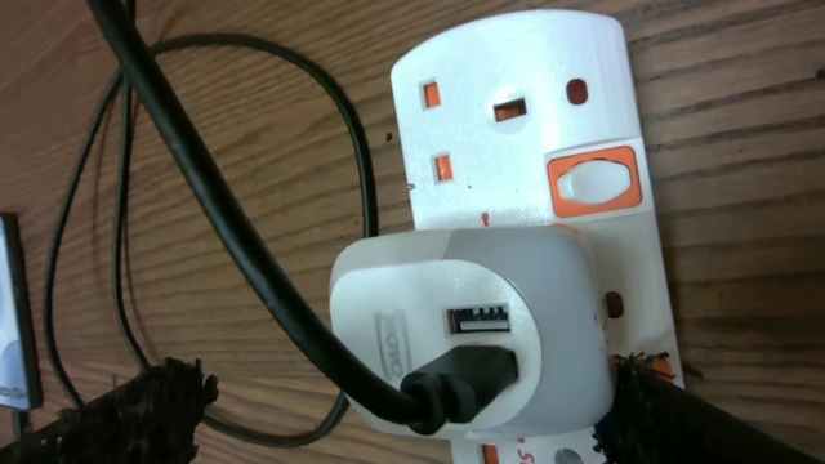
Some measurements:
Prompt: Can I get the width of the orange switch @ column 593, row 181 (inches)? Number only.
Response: 0.6

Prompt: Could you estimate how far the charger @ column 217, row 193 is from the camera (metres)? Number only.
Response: 0.057

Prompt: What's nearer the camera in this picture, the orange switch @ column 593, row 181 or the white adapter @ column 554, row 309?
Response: white adapter

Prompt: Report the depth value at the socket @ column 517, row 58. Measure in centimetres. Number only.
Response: 11.0

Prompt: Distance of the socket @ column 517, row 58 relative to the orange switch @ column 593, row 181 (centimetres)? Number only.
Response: 3.8

